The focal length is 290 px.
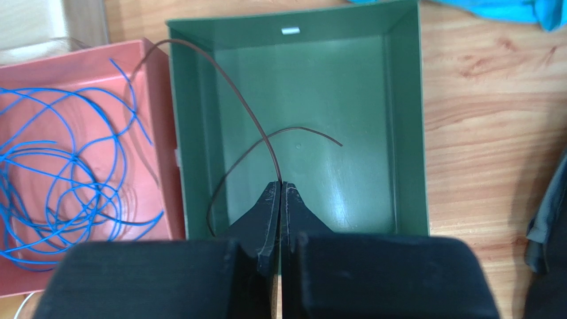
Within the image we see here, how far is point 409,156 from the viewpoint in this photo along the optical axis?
23.1 cm

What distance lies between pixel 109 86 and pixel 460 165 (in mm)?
340

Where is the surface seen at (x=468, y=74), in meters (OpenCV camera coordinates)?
(0.173, -0.077, 0.258)

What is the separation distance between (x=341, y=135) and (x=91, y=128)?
0.24 metres

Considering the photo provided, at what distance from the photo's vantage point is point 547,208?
0.23 m

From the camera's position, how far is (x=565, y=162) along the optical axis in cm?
23.1

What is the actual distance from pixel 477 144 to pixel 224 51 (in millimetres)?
250

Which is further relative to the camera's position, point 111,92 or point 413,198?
point 111,92

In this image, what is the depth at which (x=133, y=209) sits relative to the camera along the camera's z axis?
10.93 inches

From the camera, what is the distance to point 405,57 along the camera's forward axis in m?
0.23

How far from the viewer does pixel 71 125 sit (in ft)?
0.91

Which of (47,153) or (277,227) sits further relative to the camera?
(47,153)

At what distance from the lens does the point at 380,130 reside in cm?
26.3

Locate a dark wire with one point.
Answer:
(299, 128)

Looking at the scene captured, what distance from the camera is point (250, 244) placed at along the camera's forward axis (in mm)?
72

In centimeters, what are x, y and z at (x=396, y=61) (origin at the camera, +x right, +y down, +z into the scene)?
(10.0, -8.3, 24.3)

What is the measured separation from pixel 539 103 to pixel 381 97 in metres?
0.14

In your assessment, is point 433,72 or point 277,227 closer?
point 277,227
